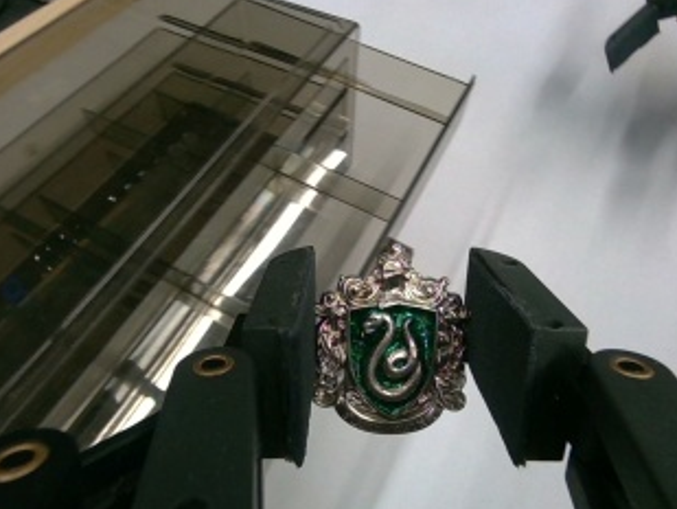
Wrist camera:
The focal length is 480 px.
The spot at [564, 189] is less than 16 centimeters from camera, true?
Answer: no
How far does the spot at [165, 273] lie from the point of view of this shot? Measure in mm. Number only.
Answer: 178
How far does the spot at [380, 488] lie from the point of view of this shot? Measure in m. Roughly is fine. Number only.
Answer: 0.22
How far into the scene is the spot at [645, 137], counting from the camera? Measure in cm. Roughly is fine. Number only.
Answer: 36
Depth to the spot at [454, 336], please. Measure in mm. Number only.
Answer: 90
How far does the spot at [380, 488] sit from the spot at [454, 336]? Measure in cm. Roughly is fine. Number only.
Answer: 16
